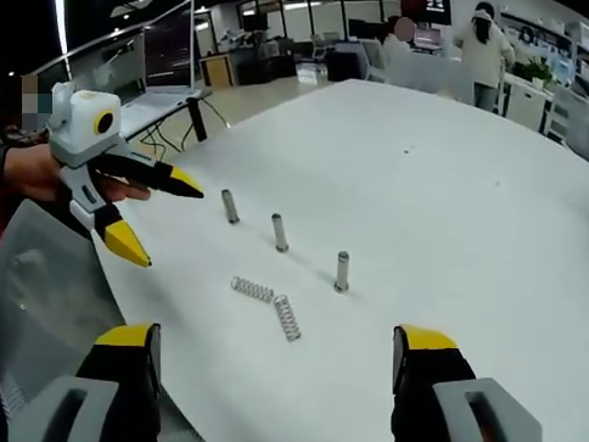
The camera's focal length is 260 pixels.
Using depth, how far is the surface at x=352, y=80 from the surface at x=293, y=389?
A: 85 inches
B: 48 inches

B: 48 inches

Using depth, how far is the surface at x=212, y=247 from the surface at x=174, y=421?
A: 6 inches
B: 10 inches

B: 10 inches

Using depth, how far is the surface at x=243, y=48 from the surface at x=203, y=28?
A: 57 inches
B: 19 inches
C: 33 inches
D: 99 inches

A: 57 inches

